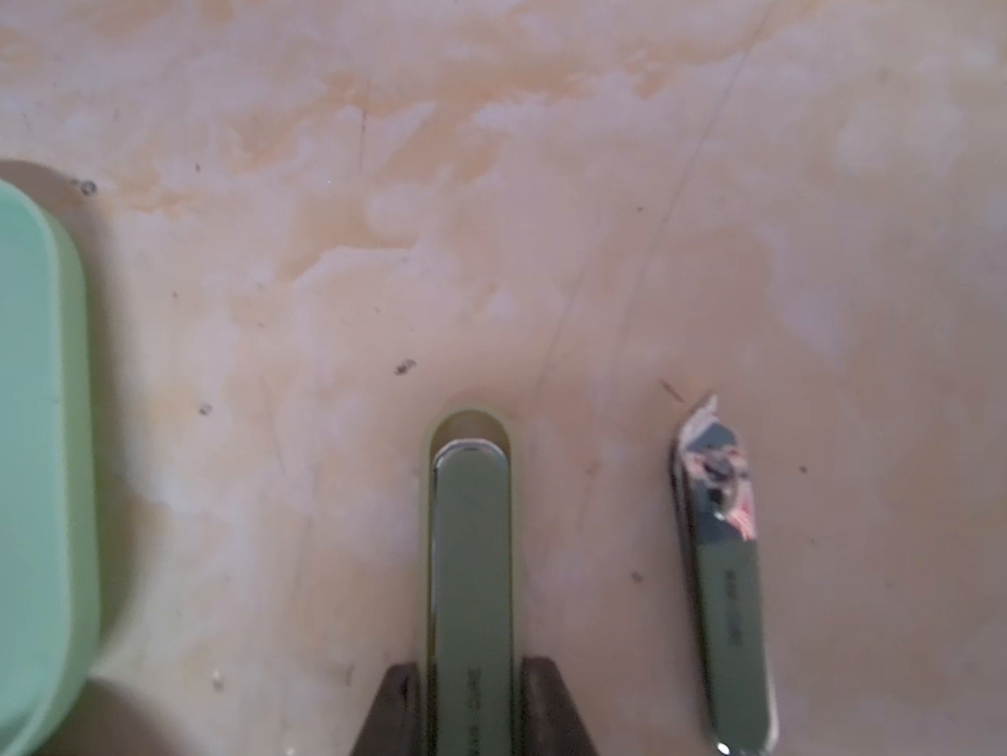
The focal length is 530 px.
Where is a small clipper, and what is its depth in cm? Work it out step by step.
Location: (707, 465)
Opposite edges: (690, 584), (759, 572)
Size in pixels = √((759 − 690)² + (584 − 572)²) = 70 px
Actual size ≈ 1.2 cm
Depth = focal length × actual size ÷ size in pixels = 530 × 1.2 ÷ 70 = 9.1 cm
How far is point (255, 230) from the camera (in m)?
0.11
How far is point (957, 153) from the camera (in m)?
0.11
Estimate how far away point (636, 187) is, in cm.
10.9
